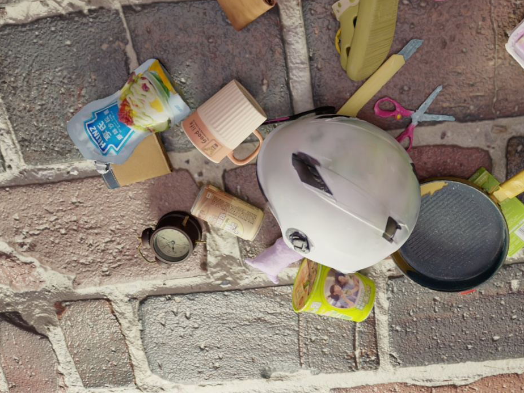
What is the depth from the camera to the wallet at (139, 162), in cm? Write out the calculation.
Edge pixels: (104, 181), (165, 151)
Real size across the line of sight ≈ 11.3 cm
Size in pixels = √((165 − 104)² + (181 − 151)²) = 68 px
Focal length ≈ 520 px
Depth = focal length × real size ÷ size in pixels = 520 × 11.3 ÷ 68 = 86.4 cm
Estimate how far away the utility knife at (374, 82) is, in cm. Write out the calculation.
Edge pixels: (416, 39), (344, 115)
Real size across the line of sight ≈ 16.4 cm
Size in pixels = √((416 − 344)² + (115 − 39)²) = 105 px
Depth = focal length × real size ÷ size in pixels = 520 × 16.4 ÷ 105 = 81.2 cm
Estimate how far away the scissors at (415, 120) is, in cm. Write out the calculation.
Edge pixels: (373, 107), (454, 120)
Real size across the line of sight ≈ 13.1 cm
Size in pixels = √((454 − 373)² + (120 − 107)²) = 82 px
Depth = focal length × real size ÷ size in pixels = 520 × 13.1 ÷ 82 = 83.1 cm
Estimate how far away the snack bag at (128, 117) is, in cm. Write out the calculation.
Edge pixels: (78, 149), (172, 80)
Real size across the line of sight ≈ 18.4 cm
Size in pixels = √((172 − 78)² + (149 − 80)²) = 117 px
Depth = focal length × real size ÷ size in pixels = 520 × 18.4 ÷ 117 = 81.8 cm
